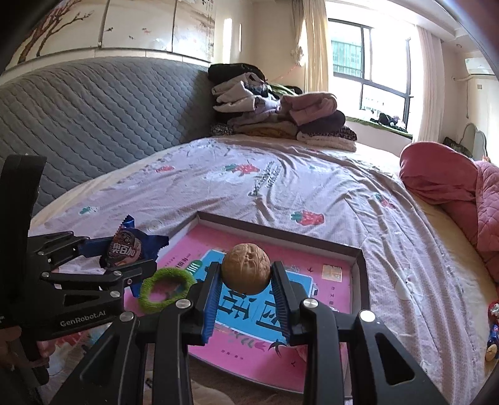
packet (x, y): (128, 249)
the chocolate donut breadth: Not visible
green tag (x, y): Not found
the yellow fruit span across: No yellow fruit in view
walnut pixel: (246, 268)
